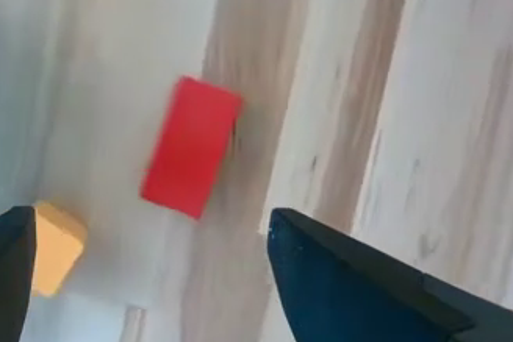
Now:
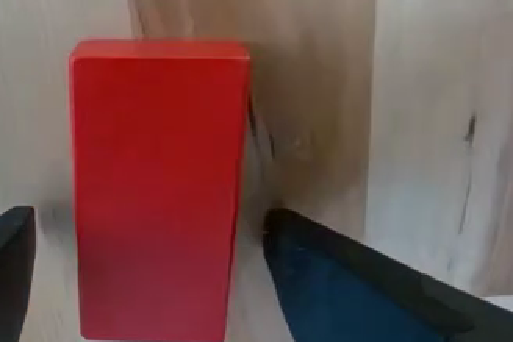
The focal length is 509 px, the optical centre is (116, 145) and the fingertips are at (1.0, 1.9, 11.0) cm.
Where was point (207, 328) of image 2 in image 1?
[195, 204]
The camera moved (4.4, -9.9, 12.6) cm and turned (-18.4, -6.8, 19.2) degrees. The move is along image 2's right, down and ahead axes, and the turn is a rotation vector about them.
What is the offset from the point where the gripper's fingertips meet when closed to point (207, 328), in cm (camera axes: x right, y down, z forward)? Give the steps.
Match in image 1: (195, 204)
Lens distortion: small
Corrected for the turn = (195, 204) rotated by (18.4, 6.8, -19.2) degrees = (248, -1)
Shift in y = -1 - 328 = -329 px
Pixels from centre = -1 - 145 = -146 px
Depth = (focal length * move down - pixels from centre * move ahead) / shift = (509 * (-9.9) - (-146) * 12.6) / (-329) = (-5039.1 - (-1839.6)) / (-329) = -3199.5 / (-329) = 9.7 cm
Right of the camera = (x - centre x) * depth / focal length = (207 - 116) * 9.7 / 509 = 1.7 cm
Down from the camera = (y - centre y) * depth / focal length = (328 - 145) * 9.7 / 509 = 3.5 cm
From the fingertips = (right, down, depth) - fingertips = (1.7, 3.5, 9.7) - (1.0, 1.9, 11.0) = (0.7, 1.6, -1.3) cm
Would closing now pinch that exact spot? maybe
